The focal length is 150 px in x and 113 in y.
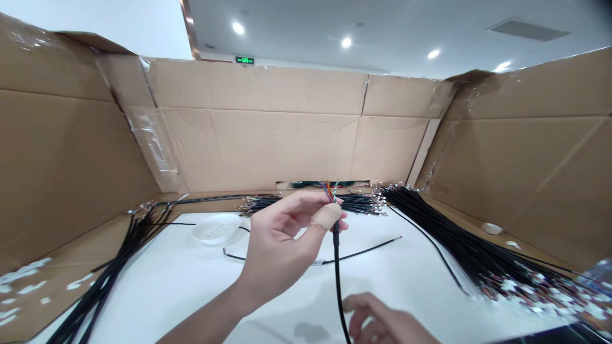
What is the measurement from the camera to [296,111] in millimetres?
576

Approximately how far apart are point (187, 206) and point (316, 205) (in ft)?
2.19

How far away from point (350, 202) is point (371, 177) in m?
0.25

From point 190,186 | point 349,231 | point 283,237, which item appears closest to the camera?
point 283,237

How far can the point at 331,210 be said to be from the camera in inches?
5.20

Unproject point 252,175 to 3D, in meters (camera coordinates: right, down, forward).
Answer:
(-0.256, 0.030, 0.674)

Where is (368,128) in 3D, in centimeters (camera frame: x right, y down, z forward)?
(24.0, -23.5, 65.3)

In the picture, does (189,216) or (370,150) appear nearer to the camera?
(189,216)

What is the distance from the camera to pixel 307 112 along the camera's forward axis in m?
0.58

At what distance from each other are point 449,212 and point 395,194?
200mm

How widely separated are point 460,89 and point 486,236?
71.3 cm

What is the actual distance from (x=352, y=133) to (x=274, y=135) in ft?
1.04

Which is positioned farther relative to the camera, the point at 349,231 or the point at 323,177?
the point at 323,177

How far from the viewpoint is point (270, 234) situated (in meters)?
0.12

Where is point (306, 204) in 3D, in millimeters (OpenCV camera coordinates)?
(-5, 44, 149)

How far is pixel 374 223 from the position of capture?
51.2cm

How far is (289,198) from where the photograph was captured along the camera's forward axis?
0.438 feet

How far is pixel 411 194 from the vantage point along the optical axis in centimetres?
65.1

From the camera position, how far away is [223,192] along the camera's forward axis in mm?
708

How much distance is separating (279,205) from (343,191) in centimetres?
65.7

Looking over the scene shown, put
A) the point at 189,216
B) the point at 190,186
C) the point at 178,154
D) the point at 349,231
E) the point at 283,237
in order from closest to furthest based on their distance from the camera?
the point at 283,237, the point at 349,231, the point at 189,216, the point at 178,154, the point at 190,186

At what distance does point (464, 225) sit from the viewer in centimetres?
51.3

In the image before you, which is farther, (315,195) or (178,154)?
(178,154)
